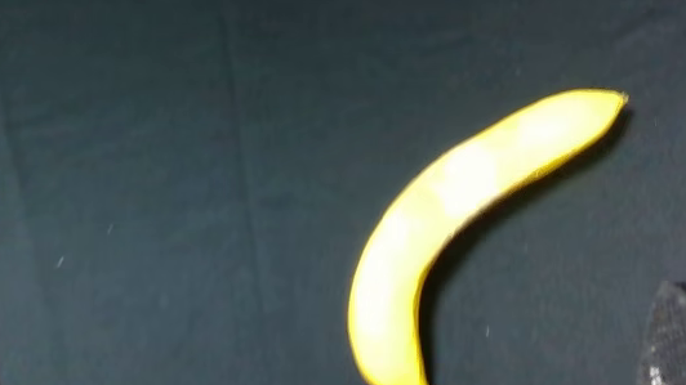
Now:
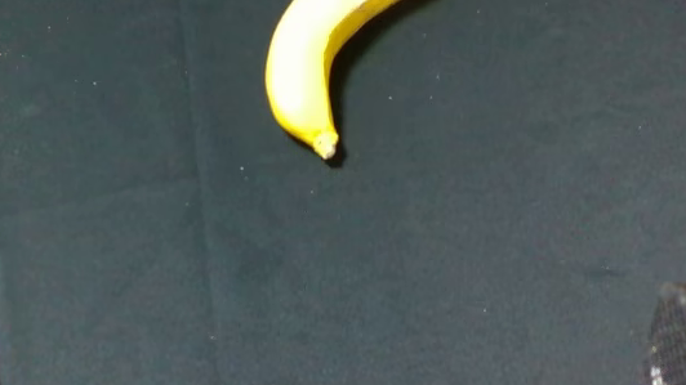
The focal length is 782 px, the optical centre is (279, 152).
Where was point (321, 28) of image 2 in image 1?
[410, 266]
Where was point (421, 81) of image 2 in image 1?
[522, 309]
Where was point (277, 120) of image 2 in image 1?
[362, 374]
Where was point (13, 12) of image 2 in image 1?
[70, 207]
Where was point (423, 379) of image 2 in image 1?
out of view
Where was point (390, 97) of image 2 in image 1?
[487, 329]
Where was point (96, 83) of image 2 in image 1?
[162, 301]
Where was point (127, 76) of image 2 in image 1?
[194, 293]
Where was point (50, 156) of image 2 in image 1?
out of view
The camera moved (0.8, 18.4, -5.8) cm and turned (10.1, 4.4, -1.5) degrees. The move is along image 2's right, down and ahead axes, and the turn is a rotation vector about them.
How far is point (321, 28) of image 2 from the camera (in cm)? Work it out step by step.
Match in image 1: (410, 266)
Lens distortion: small
Corrected for the turn = (410, 266) rotated by (-10.1, -4.4, 1.5) degrees = (348, 413)
Disparity in y = 413 - 28 = 385 px
Pixels from centre = 413 - 152 = 261 px
Depth = (focal length · move down - pixels from centre · move ahead) / disparity = (782 · 18.4 - 261 · (-5.8)) / 385 = (14388.8 - (-1513.8)) / 385 = 15902.6 / 385 = 41.3 cm
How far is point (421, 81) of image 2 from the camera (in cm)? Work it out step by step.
Match in image 1: (522, 309)
Lens distortion: small
Corrected for the turn = (522, 309) rotated by (-10.1, -4.4, 1.5) degrees = (462, 460)
Disparity in y = 460 - 81 = 379 px
Pixels from centre = 460 - 152 = 308 px
Depth = (focal length · move down - pixels from centre · move ahead) / disparity = (782 · 18.4 - 308 · (-5.8)) / 379 = (14388.8 - (-1786.4)) / 379 = 16175.2 / 379 = 42.7 cm
